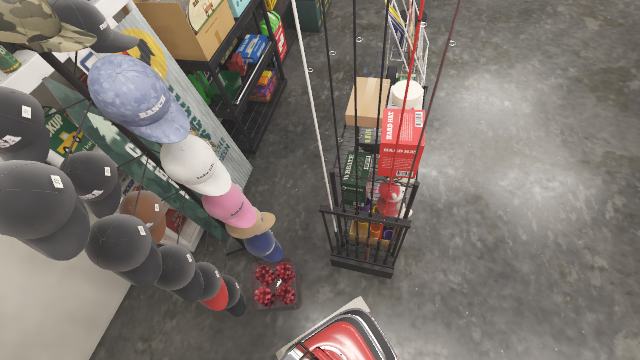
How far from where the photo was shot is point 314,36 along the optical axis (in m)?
3.56

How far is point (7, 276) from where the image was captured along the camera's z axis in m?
1.41

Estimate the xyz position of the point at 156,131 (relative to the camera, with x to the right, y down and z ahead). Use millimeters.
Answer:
(-421, -125, 730)

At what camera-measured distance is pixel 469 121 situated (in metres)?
2.58

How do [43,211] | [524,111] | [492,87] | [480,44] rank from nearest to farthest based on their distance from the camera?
[43,211] → [524,111] → [492,87] → [480,44]

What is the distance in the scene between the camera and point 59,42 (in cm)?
72.0

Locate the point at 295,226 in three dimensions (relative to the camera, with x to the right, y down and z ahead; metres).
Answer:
(-0.193, 0.366, 2.233)

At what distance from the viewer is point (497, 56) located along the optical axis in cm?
298.4

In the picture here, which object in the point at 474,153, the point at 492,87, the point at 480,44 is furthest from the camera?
the point at 480,44

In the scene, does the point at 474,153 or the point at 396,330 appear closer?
the point at 396,330

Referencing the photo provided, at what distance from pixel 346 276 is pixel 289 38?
2896 millimetres

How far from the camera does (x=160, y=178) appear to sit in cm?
165.1

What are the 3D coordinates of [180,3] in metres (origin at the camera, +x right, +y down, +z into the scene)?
(-0.798, -1.010, 1.621)

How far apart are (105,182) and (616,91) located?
12.671ft

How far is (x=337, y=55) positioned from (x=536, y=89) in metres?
2.04

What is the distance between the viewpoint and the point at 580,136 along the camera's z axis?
2.36 meters

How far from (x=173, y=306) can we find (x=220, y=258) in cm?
43.9

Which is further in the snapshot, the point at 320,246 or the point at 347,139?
the point at 347,139

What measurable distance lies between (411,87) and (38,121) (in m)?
1.31

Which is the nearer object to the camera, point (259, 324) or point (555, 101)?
point (259, 324)

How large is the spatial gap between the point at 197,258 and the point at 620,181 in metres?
3.25

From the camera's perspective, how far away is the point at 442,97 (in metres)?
2.77

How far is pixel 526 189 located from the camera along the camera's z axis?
217.1cm
